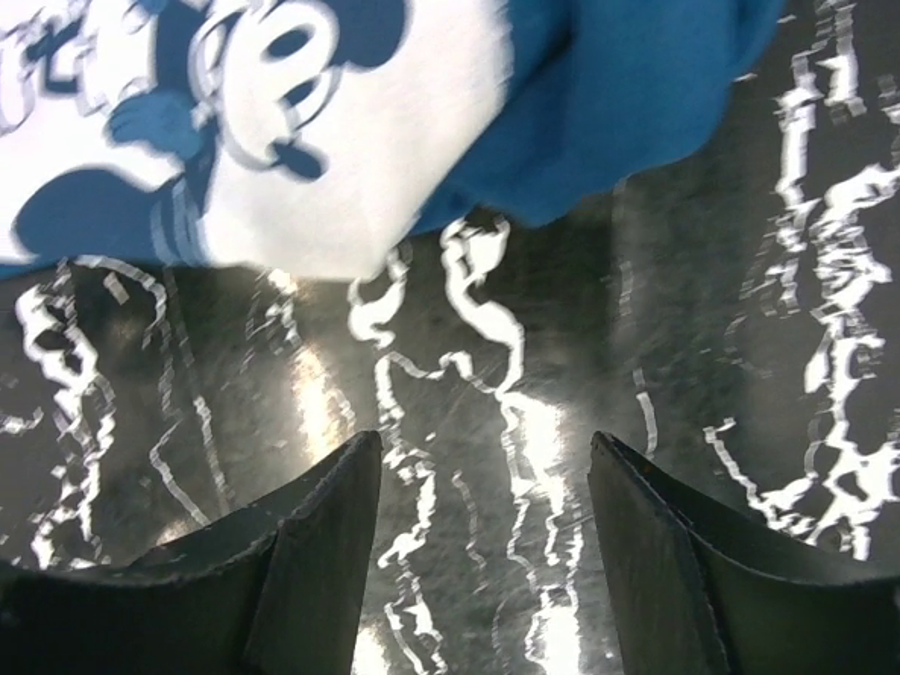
[request] State whether the blue cloth at [624, 97] appears left or right of the gripper.
[reply] right
[request] How far must I push the gripper forward so the fingertips line up with the blue cloth at [624, 97], in inches? Leave out the unit.
[reply] 3
